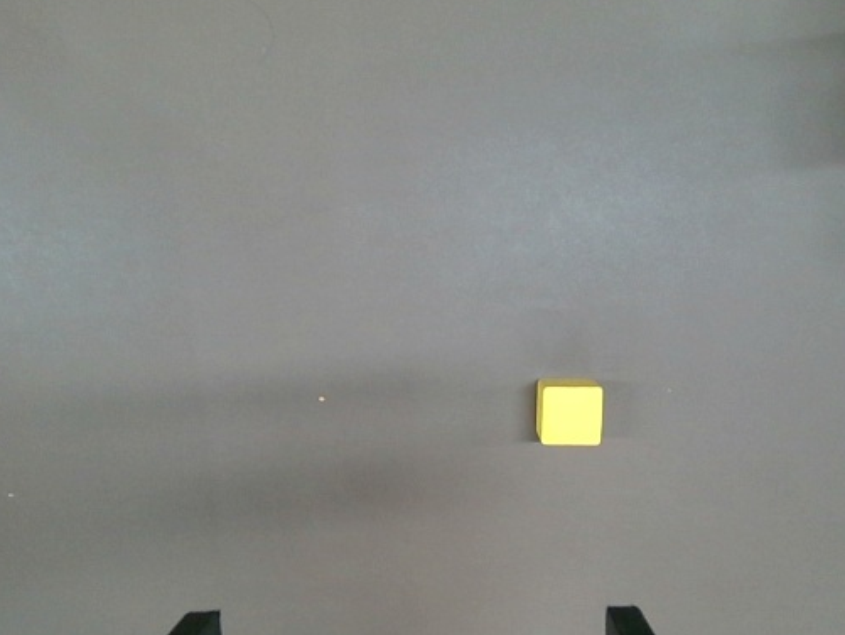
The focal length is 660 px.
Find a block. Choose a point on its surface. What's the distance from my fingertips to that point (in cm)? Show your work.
Where the fingertips would meet: at (414, 620), depth ≈ 16.4 cm
Block: at (567, 401), depth ≈ 54.7 cm
Forward = object depth − fingertip depth = 54.7 − 16.4 = 38.3 cm
Right of the fingertips ≈ 10.2 cm
Down from the fingertips ≈ -4.4 cm
Distance = √(forward² + right² + down²) = √(38.3² + 10.2² + (-4.4)²) = 39.9 cm
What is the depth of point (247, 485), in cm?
61.3
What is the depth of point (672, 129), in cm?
54.7
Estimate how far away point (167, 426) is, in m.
0.61
